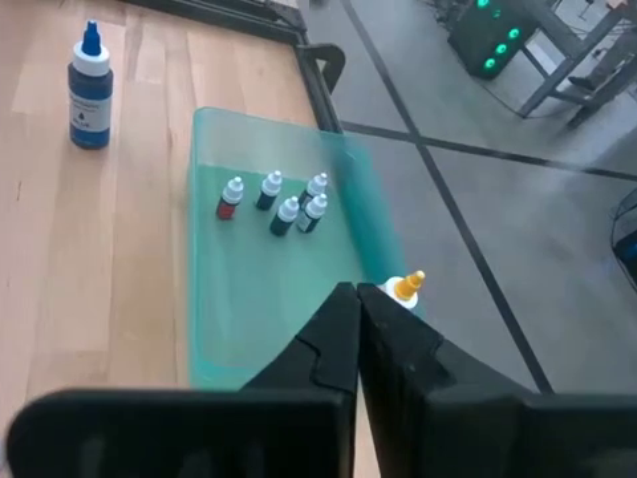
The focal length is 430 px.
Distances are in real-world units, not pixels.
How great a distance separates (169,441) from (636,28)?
4.131 metres

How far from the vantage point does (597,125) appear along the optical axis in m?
3.782

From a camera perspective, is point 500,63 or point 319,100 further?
point 500,63

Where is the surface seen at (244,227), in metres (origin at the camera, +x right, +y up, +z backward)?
(-0.073, 0.011, -0.422)

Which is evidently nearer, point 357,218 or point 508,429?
point 508,429

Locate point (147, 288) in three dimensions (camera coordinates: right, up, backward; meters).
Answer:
(-0.138, -0.040, -0.343)

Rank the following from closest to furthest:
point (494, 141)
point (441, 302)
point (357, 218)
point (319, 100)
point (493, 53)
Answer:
point (357, 218) → point (319, 100) → point (441, 302) → point (494, 141) → point (493, 53)

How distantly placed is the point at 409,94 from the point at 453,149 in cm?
50.3

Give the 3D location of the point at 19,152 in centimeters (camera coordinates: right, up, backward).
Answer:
(-26.4, 7.7, -36.8)

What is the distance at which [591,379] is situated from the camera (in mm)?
1825

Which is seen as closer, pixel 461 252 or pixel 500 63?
pixel 461 252

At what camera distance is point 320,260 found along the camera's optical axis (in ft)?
1.425

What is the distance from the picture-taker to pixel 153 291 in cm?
34.4

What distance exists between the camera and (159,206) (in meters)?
0.395

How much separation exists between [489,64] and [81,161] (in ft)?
12.020

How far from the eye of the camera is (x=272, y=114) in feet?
1.785

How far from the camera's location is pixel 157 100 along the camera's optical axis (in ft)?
1.564

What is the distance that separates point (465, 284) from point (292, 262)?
5.232 feet

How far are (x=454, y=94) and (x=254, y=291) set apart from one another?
3.038 meters

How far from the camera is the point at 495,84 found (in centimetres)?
345.9

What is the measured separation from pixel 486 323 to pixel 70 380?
173.5 centimetres

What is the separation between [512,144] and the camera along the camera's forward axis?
2931mm

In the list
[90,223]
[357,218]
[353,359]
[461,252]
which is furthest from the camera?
[461,252]
